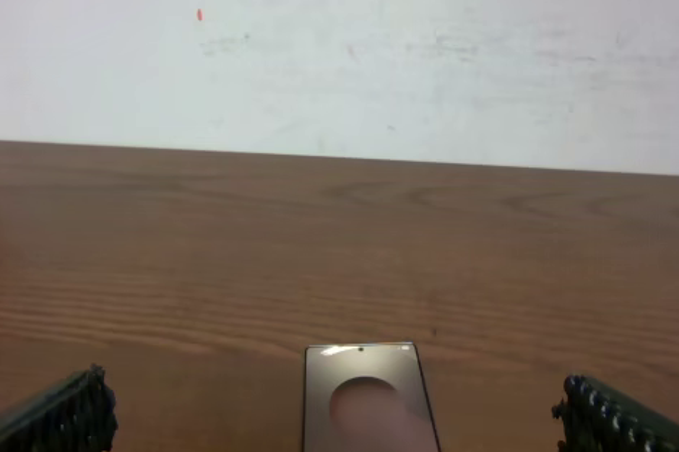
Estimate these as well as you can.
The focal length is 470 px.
The up/down move of the end effector in its own frame that lines it up with the phone at column 370, row 445 is 158 millimetres down.
Taken left-right from the claw, the phone at column 370, row 445 is located 14 millimetres to the right.
The phone at column 370, row 445 lies ahead of the gripper tips, along the gripper axis, by 120 millimetres.
